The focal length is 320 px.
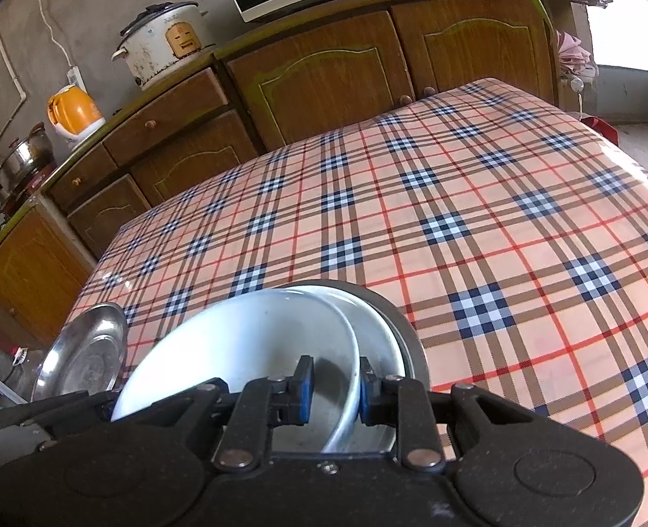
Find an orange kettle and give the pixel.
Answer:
(74, 110)

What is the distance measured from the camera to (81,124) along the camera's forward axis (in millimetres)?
755

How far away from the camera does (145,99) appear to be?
2.053 ft

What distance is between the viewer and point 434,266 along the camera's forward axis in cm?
25.0

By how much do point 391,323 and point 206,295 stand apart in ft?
0.803

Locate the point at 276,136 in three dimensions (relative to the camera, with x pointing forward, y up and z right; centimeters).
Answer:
(71.0, 29.9, -11.1)

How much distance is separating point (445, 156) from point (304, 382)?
36.4 cm

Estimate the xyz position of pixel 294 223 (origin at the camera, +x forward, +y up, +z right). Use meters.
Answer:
(0.371, 0.047, -0.034)

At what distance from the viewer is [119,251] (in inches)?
21.37

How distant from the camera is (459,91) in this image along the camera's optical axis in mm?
552

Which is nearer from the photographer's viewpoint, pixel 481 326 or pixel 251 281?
pixel 481 326

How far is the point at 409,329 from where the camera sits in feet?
0.494

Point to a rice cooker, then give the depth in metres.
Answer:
[164,37], 0.641 metres

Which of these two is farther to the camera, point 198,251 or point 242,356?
point 198,251

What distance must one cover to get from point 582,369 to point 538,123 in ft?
1.212

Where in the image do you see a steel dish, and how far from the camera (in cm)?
(408, 335), 14.7 cm

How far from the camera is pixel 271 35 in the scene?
21.65 inches

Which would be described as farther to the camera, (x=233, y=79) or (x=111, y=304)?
(x=233, y=79)

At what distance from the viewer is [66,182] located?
0.761 meters

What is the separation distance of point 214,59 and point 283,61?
6.15 inches
